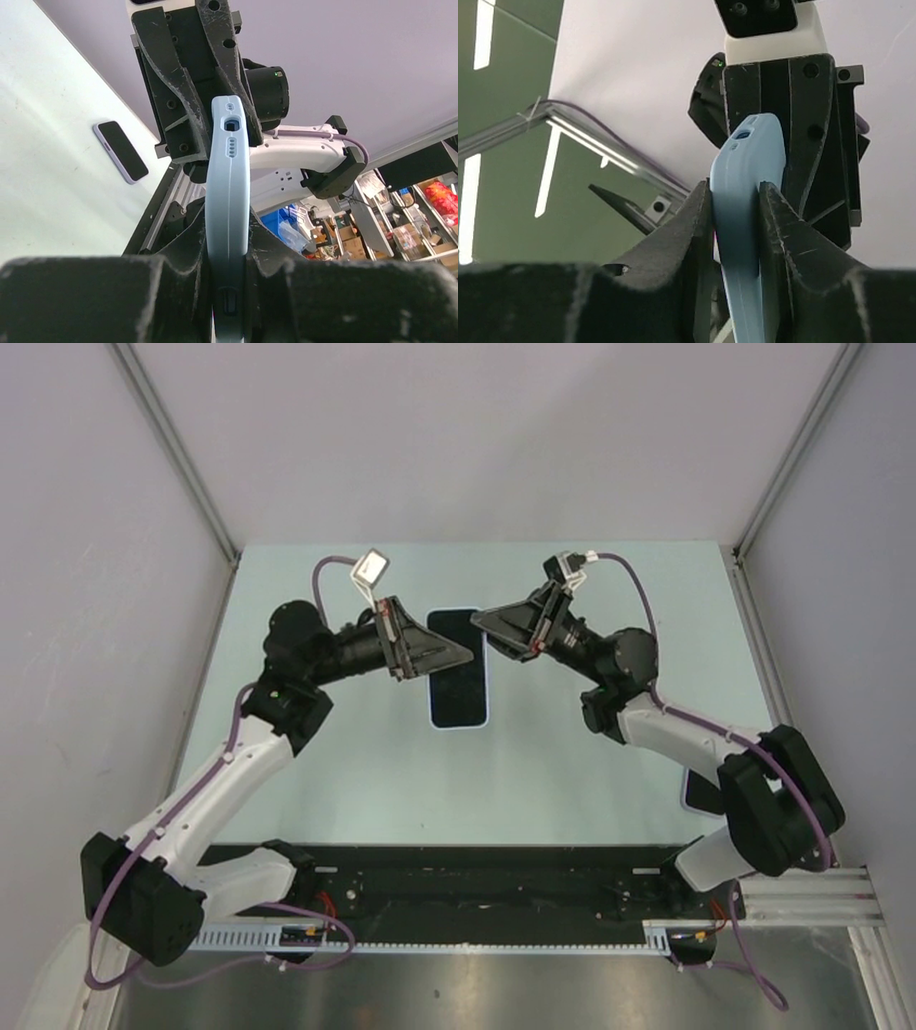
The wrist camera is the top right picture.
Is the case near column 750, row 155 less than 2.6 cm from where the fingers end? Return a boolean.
True

